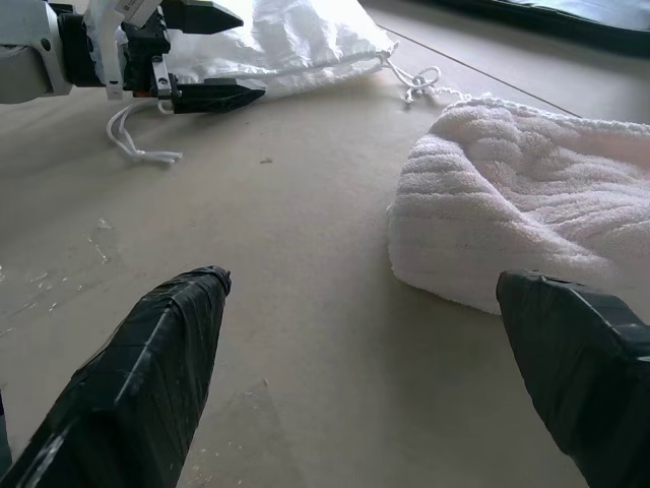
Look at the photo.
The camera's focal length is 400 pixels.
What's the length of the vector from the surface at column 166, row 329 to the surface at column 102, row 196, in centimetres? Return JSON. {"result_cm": 23.8}
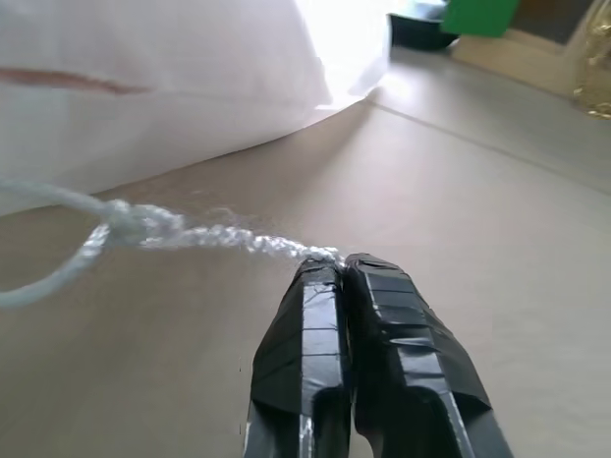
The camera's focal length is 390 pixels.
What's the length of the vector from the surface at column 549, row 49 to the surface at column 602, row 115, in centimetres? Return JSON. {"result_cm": 6.6}
